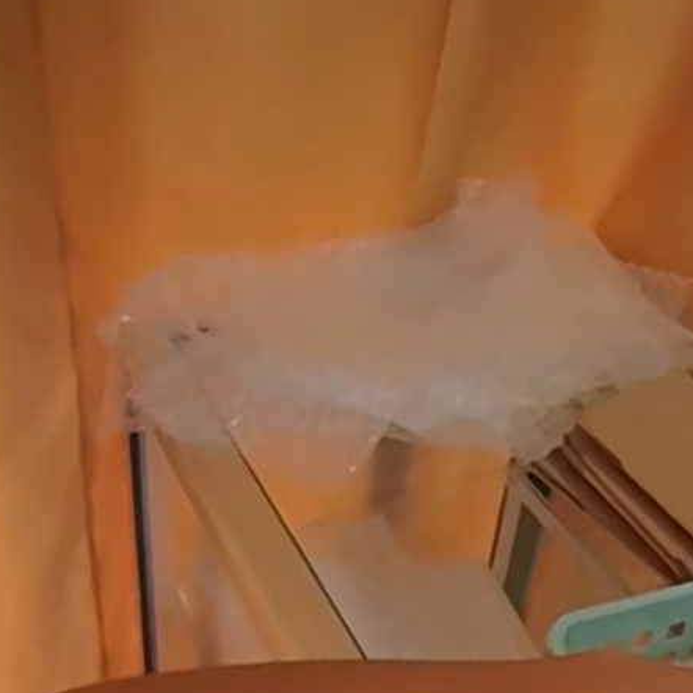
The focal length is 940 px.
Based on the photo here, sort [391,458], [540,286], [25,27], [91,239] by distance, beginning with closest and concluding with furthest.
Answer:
[25,27], [91,239], [540,286], [391,458]

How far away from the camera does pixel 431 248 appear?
0.661m

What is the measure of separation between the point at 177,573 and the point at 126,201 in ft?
1.008

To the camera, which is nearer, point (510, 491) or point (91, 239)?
point (91, 239)

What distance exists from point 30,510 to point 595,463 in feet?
1.118

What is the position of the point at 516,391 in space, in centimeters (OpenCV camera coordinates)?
(9.7, 2.6, 53.4)

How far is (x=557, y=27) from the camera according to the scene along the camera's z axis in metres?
0.615

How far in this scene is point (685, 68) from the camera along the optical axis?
61.5 cm

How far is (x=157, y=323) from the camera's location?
0.597 metres

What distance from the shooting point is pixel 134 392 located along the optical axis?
559mm

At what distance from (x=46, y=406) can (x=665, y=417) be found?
13.44 inches

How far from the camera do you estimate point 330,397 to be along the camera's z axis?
1.749ft

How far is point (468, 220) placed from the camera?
25.97 inches

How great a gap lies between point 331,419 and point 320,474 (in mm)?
32

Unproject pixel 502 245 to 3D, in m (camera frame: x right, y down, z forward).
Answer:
(0.110, -0.071, 0.658)

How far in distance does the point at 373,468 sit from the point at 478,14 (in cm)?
39.0

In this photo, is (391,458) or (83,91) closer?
(83,91)

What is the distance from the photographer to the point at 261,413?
1.759 ft

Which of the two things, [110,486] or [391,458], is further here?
[391,458]

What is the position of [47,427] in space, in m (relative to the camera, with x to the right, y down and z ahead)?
(-0.171, 0.046, 0.552)

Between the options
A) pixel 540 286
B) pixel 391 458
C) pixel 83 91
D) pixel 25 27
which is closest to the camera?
pixel 25 27

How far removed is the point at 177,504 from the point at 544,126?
0.386m

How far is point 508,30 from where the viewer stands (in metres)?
0.596
